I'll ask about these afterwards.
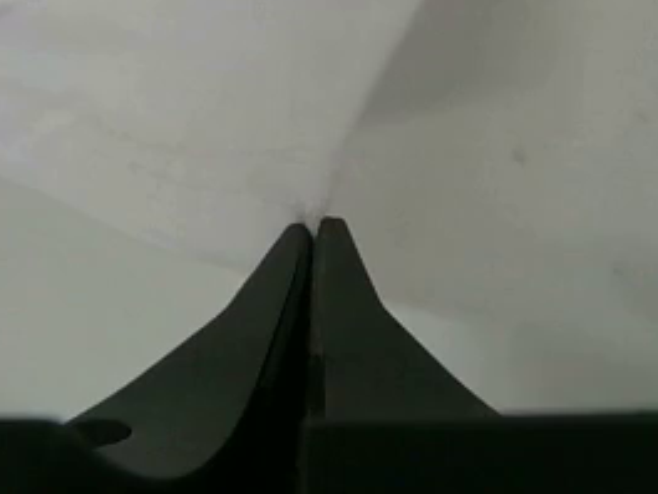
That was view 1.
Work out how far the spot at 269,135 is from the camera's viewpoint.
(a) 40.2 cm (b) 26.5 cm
b
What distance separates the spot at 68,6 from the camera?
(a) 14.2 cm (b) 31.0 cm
b
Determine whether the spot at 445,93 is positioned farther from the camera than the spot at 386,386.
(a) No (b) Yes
b
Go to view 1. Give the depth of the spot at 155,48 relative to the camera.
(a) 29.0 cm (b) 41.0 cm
a
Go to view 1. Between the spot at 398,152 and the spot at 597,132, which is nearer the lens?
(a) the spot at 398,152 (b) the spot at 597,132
b
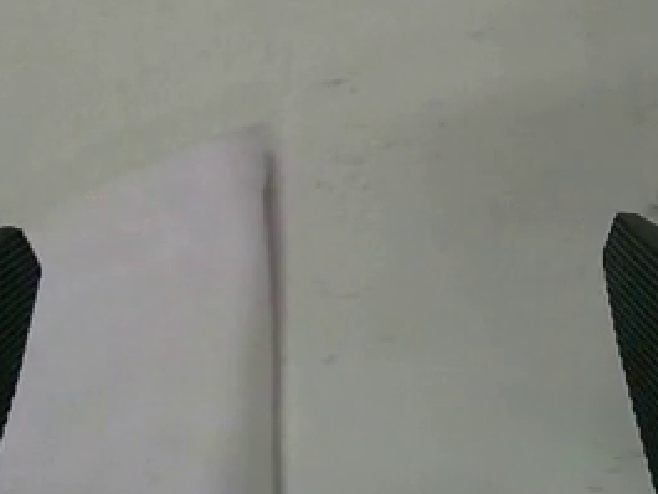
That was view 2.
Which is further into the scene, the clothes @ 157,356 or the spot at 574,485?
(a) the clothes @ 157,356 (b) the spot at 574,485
a
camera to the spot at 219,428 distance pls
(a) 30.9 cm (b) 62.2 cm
a
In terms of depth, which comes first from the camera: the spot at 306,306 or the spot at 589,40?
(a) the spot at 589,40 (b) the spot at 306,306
a
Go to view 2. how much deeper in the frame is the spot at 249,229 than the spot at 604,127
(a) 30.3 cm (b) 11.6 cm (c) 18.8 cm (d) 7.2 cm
d
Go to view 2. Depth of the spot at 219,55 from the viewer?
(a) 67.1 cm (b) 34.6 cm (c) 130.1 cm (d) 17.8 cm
b
